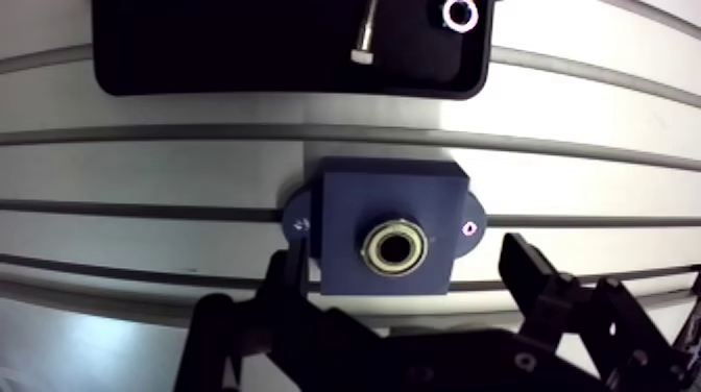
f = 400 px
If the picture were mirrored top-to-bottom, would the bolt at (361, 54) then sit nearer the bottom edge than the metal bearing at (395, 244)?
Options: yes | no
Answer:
yes
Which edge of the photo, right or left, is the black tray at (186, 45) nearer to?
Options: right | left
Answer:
left
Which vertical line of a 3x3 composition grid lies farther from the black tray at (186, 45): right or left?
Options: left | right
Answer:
right
